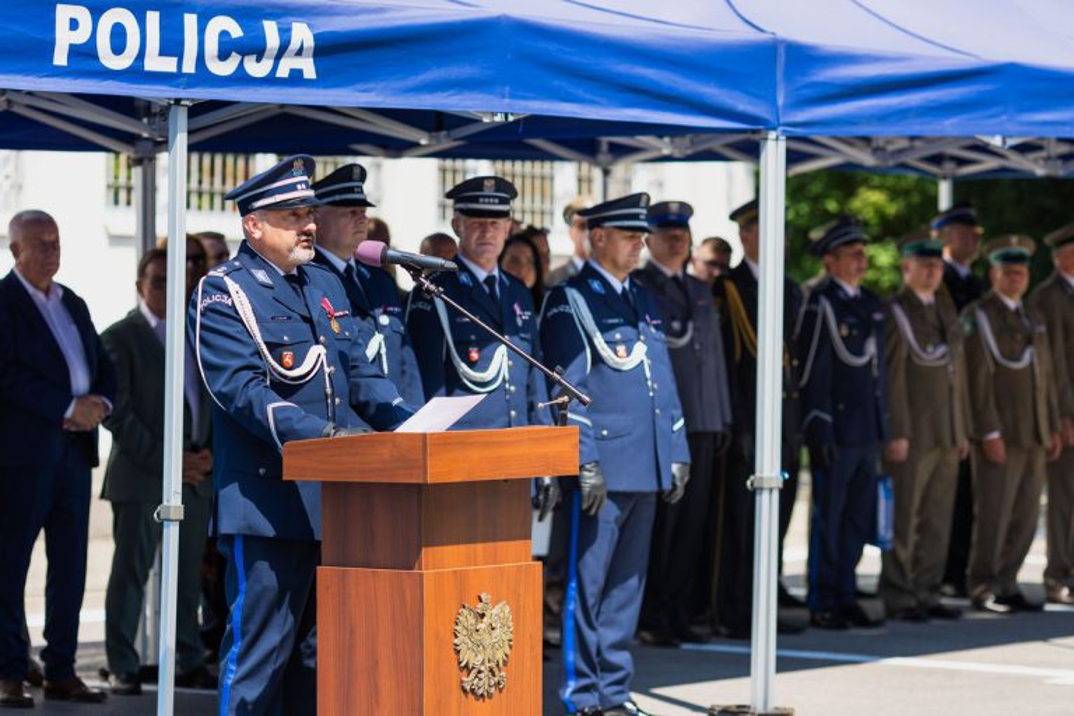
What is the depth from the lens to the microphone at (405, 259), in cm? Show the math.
Edges: (358, 245), (455, 270)
Physical size across the view ≈ 29.0 cm
Apparent size = √((455 - 358)² + (270 - 245)²) = 100 px
Focal length ≈ 3350 px
Depth = focal length · physical size / apparent size = 3350 · 29.0 / 100 = 971.5 cm
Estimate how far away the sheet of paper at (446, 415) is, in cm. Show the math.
Edges: (395, 431), (485, 395)
Physical size across the view ≈ 26.8 cm
Apparent size = √((485 - 395)² + (431 - 395)²) = 97 px
Depth = focal length · physical size / apparent size = 3350 · 26.8 / 97 = 925.6 cm
